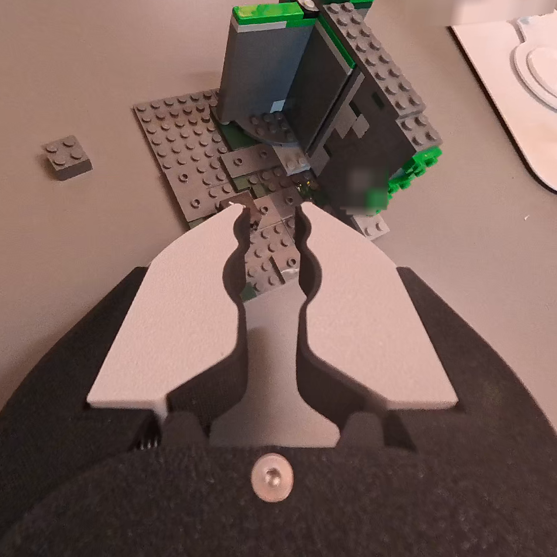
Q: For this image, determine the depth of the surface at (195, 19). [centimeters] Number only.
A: 21.9
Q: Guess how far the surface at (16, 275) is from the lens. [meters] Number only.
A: 0.153
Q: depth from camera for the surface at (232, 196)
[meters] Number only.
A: 0.177
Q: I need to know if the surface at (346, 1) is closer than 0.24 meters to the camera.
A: Yep
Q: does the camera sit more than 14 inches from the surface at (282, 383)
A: Nope
